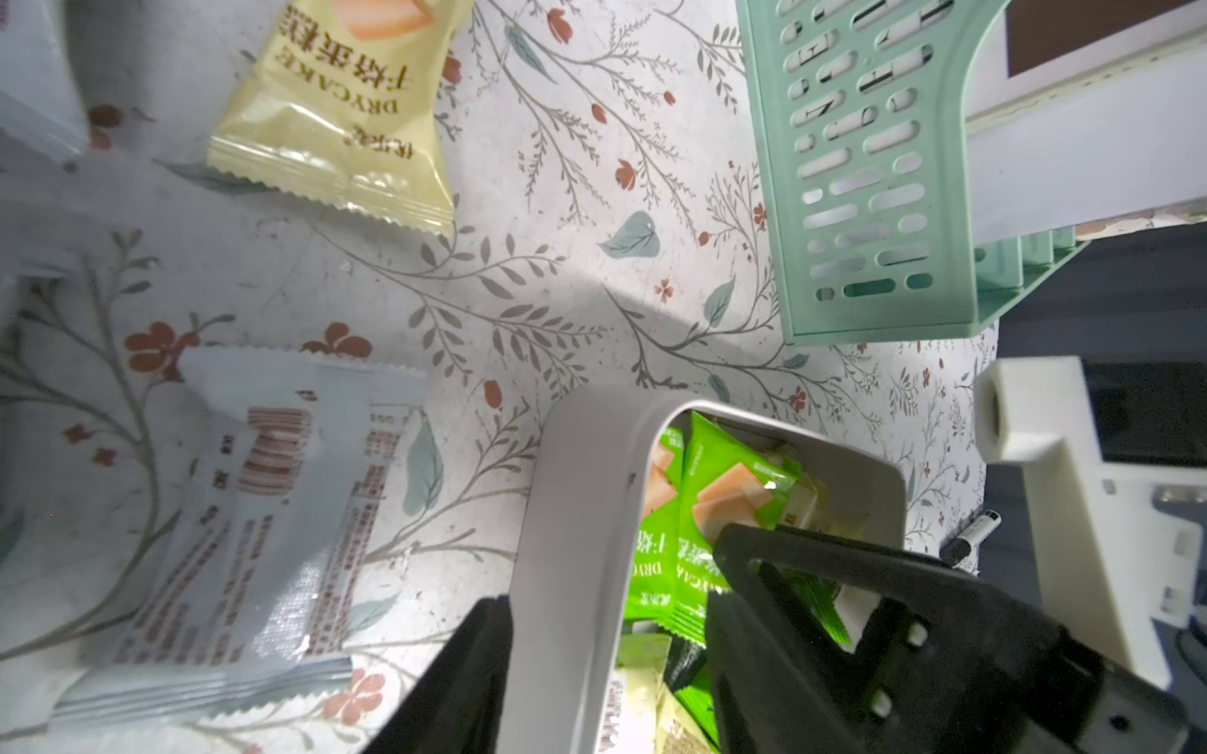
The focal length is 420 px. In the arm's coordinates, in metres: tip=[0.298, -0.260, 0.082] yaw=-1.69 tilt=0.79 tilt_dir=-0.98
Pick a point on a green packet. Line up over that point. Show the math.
Green packet: at (651, 585)
Going straight down, the gripper lands at: (486, 531)
Gap right in the picture ≈ 0.053 m
Gap up in the picture ≈ -0.022 m
Picture right, in the arm's axes = (cos(yaw), sin(yaw)) = (cos(-1.69), sin(-1.69)) = (-0.119, -0.993)
Picture up, in the arm's axes = (-sin(yaw), cos(yaw)) = (0.993, -0.119)
Move = gap right * picture right + gap up * picture up = 0.053 * (-0.119, -0.993) + (-0.022) * (0.993, -0.119) = (-0.028, -0.050) m
Target = tip + move = (0.298, -0.260) + (-0.028, -0.050) = (0.270, -0.310) m
Distance to move = sqrt((-0.028)^2 + (-0.050)^2) = 0.057 m
Lined up before the move (within 0.02 m)? 0.057 >= 0.02, so no
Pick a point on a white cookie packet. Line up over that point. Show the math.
White cookie packet: at (232, 637)
Going straight down, the gripper lands at: (486, 531)
Gap right in the picture ≈ -0.067 m
Gap up in the picture ≈ -0.005 m
Picture right, in the arm's axes = (cos(yaw), sin(yaw)) = (cos(-1.69), sin(-1.69)) = (-0.119, -0.993)
Picture up, in the arm's axes = (-sin(yaw), cos(yaw)) = (0.993, -0.119)
Move = gap right * picture right + gap up * picture up = -0.067 * (-0.119, -0.993) + (-0.005) * (0.993, -0.119) = (0.003, 0.067) m
Target = tip + move = (0.298, -0.260) + (0.003, 0.067) = (0.301, -0.193) m
Distance to move = sqrt(0.003^2 + 0.067^2) = 0.067 m
Lined up before the move (within 0.02 m)? 0.067 >= 0.02, so no
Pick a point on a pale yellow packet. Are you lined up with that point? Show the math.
Pale yellow packet: at (324, 129)
Going straight down, the gripper lands at: (486, 531)
Gap right in the picture ≈ -0.049 m
Gap up in the picture ≈ 0.109 m
Picture right, in the arm's axes = (cos(yaw), sin(yaw)) = (cos(-1.69), sin(-1.69)) = (-0.119, -0.993)
Picture up, in the arm's axes = (-sin(yaw), cos(yaw)) = (0.993, -0.119)
Move = gap right * picture right + gap up * picture up = -0.049 * (-0.119, -0.993) + 0.109 * (0.993, -0.119) = (0.114, 0.036) m
Target = tip + move = (0.298, -0.260) + (0.114, 0.036) = (0.412, -0.224) m
Distance to move = sqrt(0.114^2 + 0.036^2) = 0.120 m
Lined up (within 0.02 m)? 0.120 >= 0.02, so no
